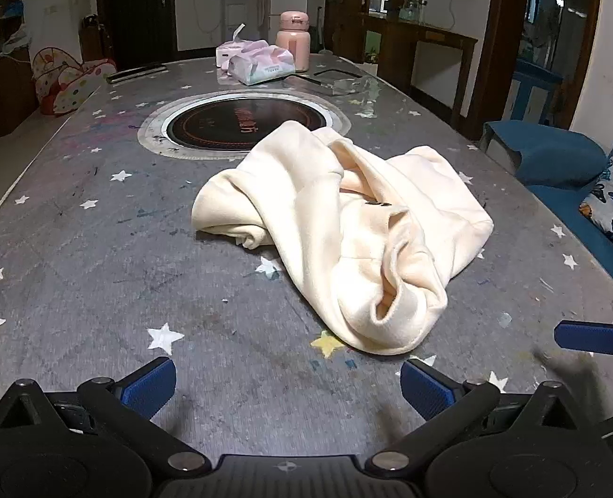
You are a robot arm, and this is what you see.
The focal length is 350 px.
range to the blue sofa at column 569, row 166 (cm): 108
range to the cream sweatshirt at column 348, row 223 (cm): 25
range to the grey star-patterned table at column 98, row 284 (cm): 23
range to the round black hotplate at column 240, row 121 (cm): 50
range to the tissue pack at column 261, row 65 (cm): 64
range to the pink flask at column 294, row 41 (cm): 70
